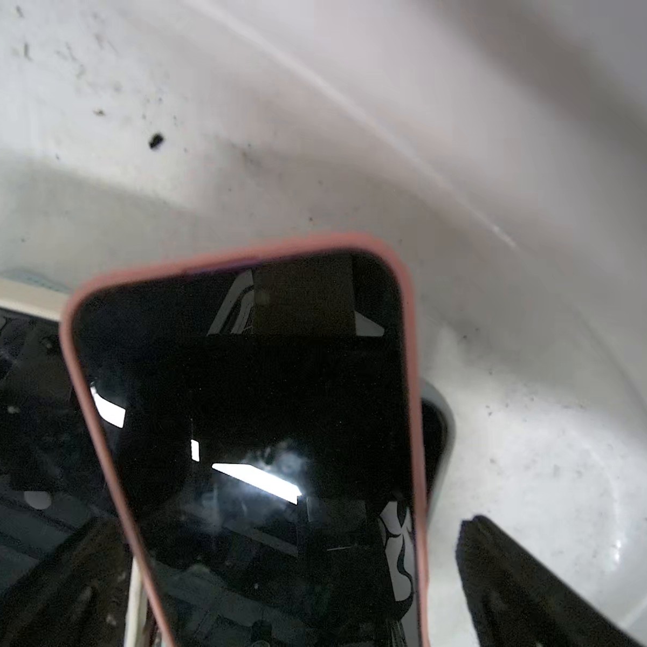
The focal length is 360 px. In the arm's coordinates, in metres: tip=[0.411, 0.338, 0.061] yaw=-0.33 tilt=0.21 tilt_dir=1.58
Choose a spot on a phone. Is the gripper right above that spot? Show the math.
Phone: pixel (268, 456)
Going straight down, the gripper lands at: (303, 525)
Offset right in the image ≈ -0.008 m
Offset up in the image ≈ 0.018 m
Image right, in the arm's axes = (cos(yaw), sin(yaw)) = (cos(-0.33), sin(-0.33)) = (0.946, -0.324)
Image up, in the arm's axes = (-sin(yaw), cos(yaw)) = (0.324, 0.946)
Move = offset right × image right + offset up × image up = -0.008 × (0.946, -0.324) + 0.018 × (0.324, 0.946) = (-0.002, 0.020) m
Target = tip + move = (0.411, 0.338) + (-0.002, 0.020) = (0.409, 0.358) m
Length of the move = √((-0.002)² + 0.020²) = 0.02010 m
Lined up (within 0.02 m)? 0.02010 ≥ 0.02, so no
